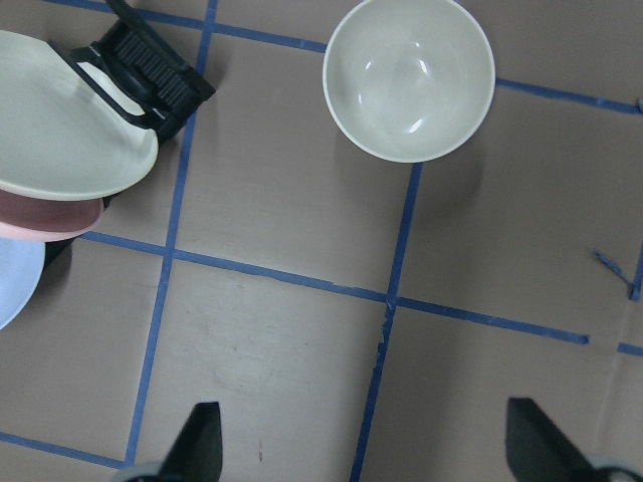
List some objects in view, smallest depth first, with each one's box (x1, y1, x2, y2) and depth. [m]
pink bowl: [0, 190, 103, 242]; 0.349 m
white plate: [0, 31, 158, 201]; 0.421 m
white bowl: [323, 0, 495, 163]; 0.467 m
white plate: [0, 238, 45, 328]; 0.472 m
black dish rack: [45, 0, 215, 267]; 0.479 m

